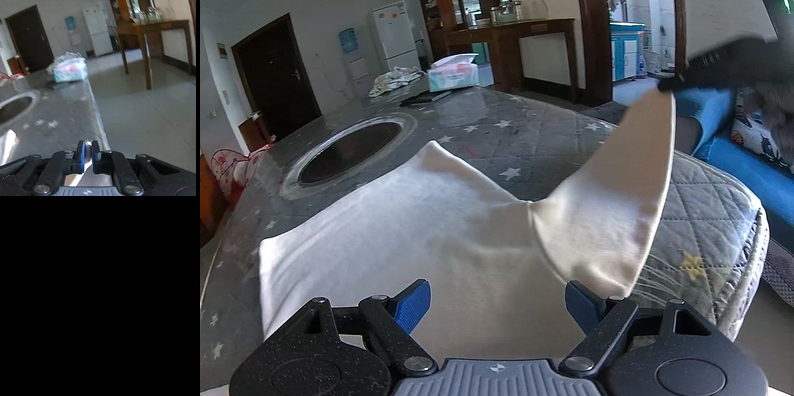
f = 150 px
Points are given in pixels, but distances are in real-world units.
Question: Length of the straight line joining the spot at column 180, row 161 and the spot at column 18, row 38? A rough figure will do. Use a full sentence.
Answer: distance from the spot at column 180, row 161 to the spot at column 18, row 38 is roughly 4761 mm

Question: Out of the spot at column 180, row 161 and the spot at column 188, row 124, which is closer in? Use a full sentence.
Answer: In the comparison between the spot at column 180, row 161 and the spot at column 188, row 124, the closer to the camera is the spot at column 180, row 161.

Question: Estimate the camera's range to the spot at column 9, row 113. A rough figure will do. Use a full sentence.
Answer: The distance between the lens and the spot at column 9, row 113 is 516 mm.

